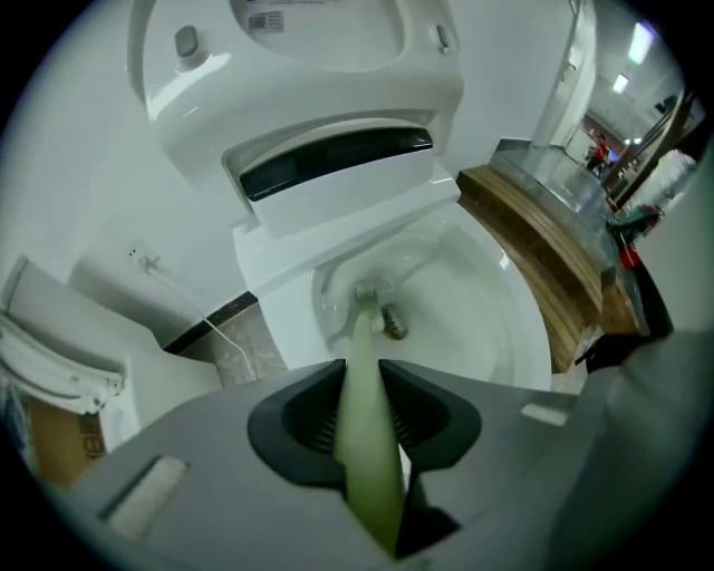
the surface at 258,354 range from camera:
55.3 centimetres.
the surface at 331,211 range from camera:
21.4 centimetres.
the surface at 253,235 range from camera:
20.1 centimetres.
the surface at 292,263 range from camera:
21.0 centimetres.
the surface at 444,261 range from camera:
32.9 centimetres.
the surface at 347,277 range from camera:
35.1 centimetres.
